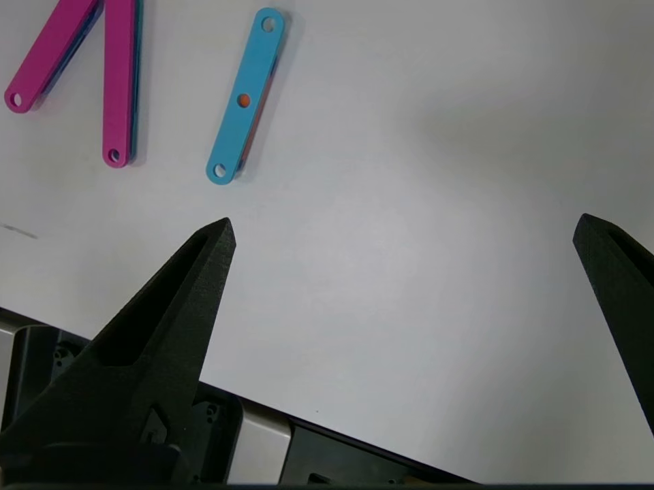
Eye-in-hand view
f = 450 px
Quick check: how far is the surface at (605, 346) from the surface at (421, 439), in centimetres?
I'd say 15.0 cm.
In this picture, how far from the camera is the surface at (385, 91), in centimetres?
29.0 cm, roughly.
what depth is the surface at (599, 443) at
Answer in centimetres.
It's 29.5 cm away.
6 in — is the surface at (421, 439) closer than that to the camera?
No.
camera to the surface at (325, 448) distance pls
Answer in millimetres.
425 mm from the camera.
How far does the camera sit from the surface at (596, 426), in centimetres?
29.3 cm, roughly.
